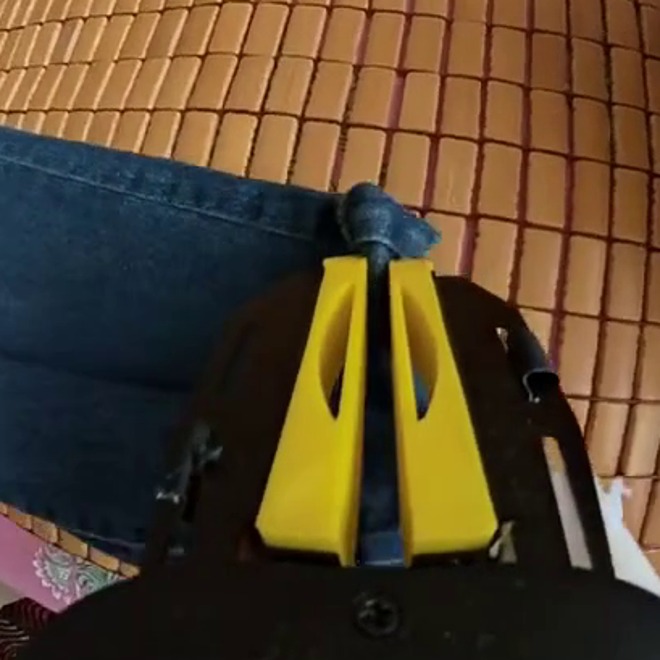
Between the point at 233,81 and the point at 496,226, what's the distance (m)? 0.160 meters.
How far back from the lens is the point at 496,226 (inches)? 7.7 inches.
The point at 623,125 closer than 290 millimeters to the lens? Yes.
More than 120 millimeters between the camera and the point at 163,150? Yes.
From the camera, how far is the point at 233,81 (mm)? 220 millimeters.
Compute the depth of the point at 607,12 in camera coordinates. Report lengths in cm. 18.1 centimeters.
